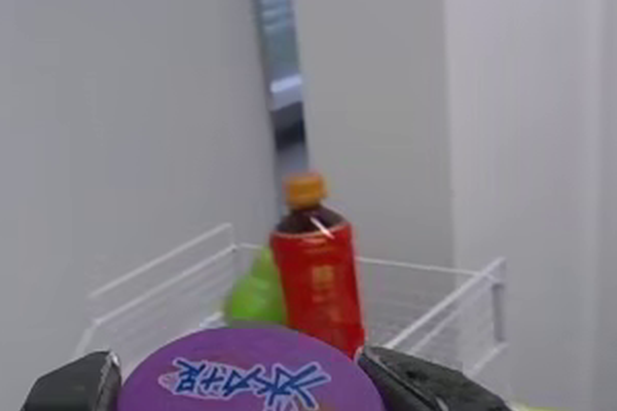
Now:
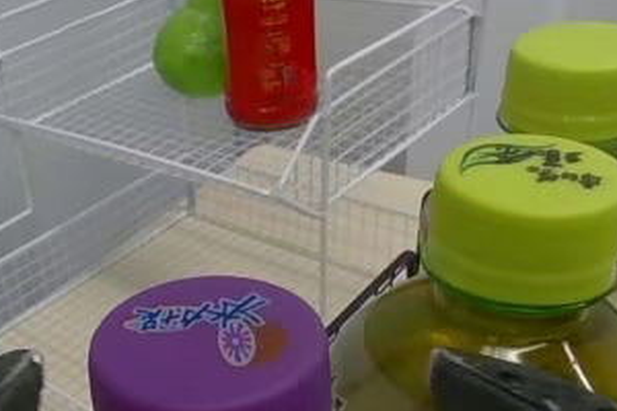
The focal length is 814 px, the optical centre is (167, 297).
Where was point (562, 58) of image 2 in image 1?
out of view
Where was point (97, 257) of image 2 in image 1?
out of view
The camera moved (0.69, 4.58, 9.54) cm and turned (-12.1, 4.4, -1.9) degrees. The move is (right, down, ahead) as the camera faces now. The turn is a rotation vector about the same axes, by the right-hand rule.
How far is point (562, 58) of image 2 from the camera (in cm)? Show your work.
In image 1: out of view, so can't triangulate
Depth by eye ≈ 16.5 cm
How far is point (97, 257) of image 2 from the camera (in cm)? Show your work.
In image 1: out of view, so can't triangulate
Depth by eye ≈ 71.0 cm
